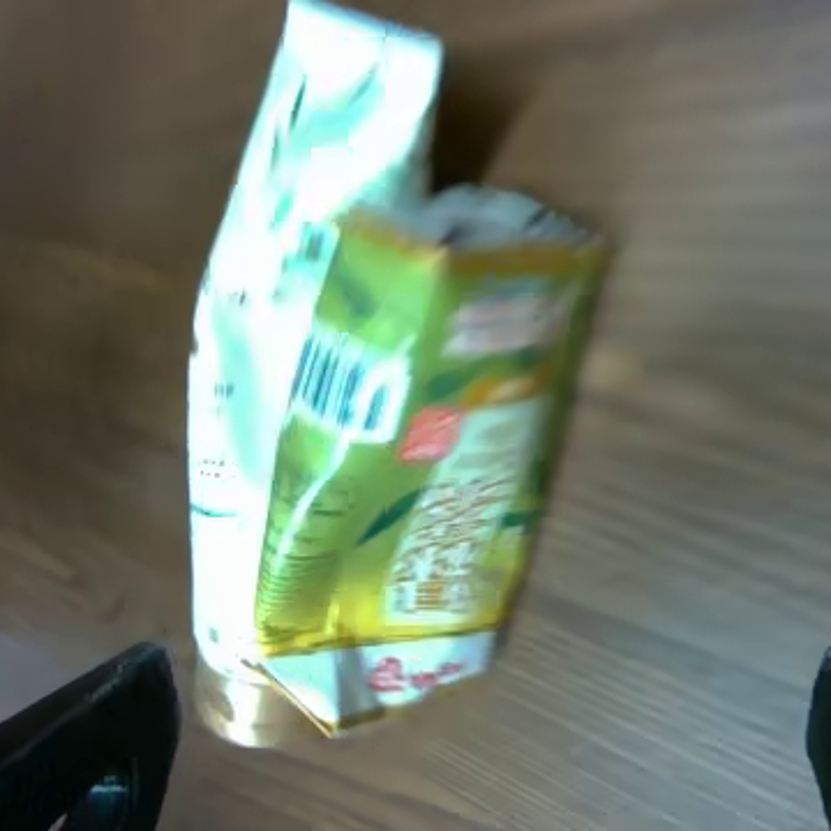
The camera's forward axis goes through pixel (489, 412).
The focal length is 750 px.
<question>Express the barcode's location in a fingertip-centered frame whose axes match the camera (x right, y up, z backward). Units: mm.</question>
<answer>(-31, 41, -72)</answer>
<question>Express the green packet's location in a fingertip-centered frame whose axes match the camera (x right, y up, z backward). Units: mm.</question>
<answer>(-12, 42, -73)</answer>
